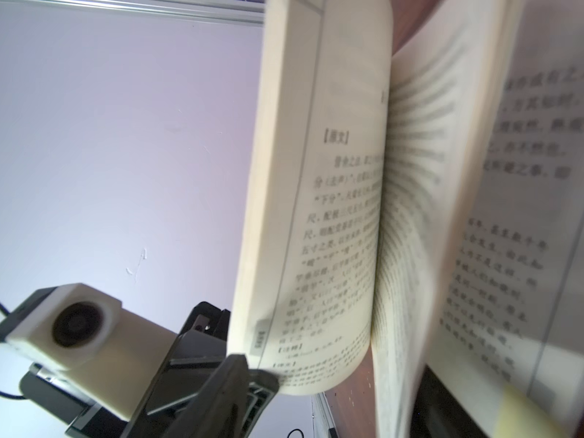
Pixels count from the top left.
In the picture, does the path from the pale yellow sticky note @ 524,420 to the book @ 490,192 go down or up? up
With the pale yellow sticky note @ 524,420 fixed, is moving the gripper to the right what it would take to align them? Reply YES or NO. YES
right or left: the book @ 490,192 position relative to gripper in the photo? right
